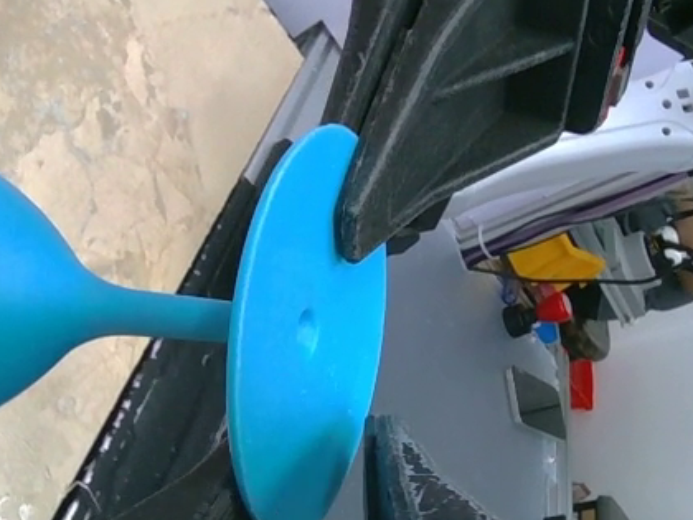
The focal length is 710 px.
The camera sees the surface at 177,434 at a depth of 40.0 centimetres.
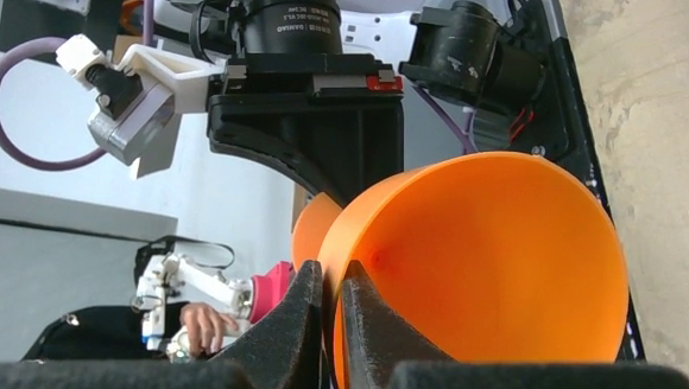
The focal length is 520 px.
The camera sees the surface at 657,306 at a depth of 38.6 centimetres.
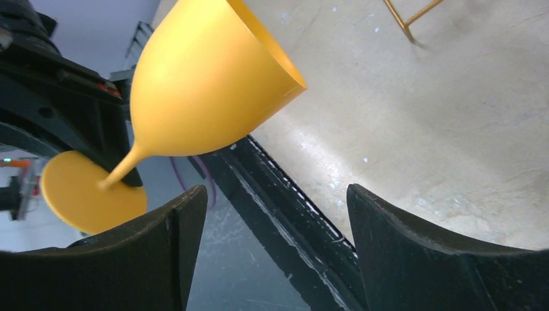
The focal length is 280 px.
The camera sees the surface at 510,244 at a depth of 28.0 centimetres.
